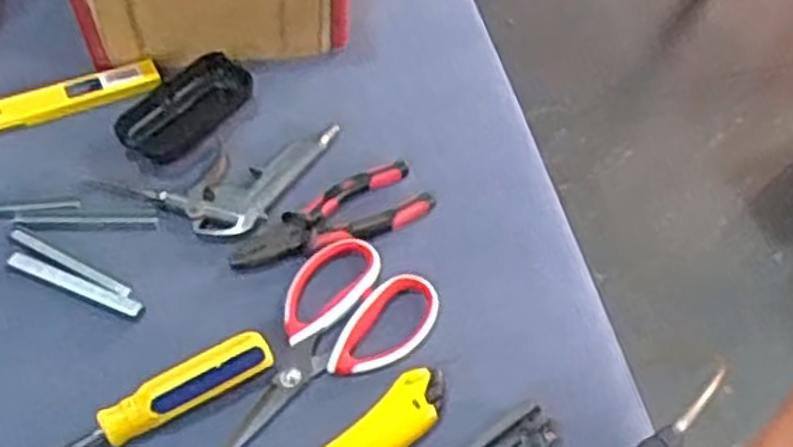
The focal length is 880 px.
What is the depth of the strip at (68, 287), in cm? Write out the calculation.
Edges: (8, 258), (140, 314)
Real span ~ 10.0 cm
Span in pixels = sqrt((140 - 8)**2 + (314 - 258)**2) = 143 px
Depth = focal length * real span / span in pixels = 880 * 10.0 / 143 = 61.5 cm
